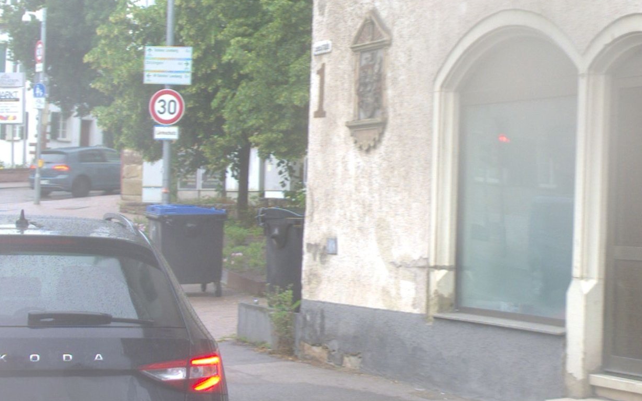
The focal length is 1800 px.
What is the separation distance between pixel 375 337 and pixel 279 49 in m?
11.8

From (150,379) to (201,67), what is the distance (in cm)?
2331

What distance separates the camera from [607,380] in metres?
12.1

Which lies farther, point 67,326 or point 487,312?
point 487,312

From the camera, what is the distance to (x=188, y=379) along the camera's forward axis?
676 centimetres

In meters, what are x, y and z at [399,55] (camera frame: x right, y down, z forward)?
(0.67, -1.22, 15.36)

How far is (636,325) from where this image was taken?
1218cm

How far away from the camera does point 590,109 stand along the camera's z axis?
1220 centimetres

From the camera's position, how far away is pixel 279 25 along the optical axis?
27.0 meters

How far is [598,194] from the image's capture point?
12.2 meters

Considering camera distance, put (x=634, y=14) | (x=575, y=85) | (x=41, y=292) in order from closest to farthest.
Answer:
(x=41, y=292), (x=634, y=14), (x=575, y=85)

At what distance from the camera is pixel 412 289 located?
15006mm

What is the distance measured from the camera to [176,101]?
3000cm

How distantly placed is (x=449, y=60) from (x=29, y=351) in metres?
8.27

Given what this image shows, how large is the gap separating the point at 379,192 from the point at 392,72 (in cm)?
104

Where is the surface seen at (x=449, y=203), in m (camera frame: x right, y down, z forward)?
(1.03, 0.02, 14.43)

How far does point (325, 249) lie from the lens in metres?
16.9

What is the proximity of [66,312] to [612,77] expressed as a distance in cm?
636

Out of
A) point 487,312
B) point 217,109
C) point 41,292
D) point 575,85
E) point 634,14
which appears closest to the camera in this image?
point 41,292

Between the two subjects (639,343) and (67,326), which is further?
(639,343)

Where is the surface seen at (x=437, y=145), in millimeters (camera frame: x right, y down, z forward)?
(947, -447, 14623)

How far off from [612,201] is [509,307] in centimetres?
240

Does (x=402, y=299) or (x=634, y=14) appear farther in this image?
(x=402, y=299)
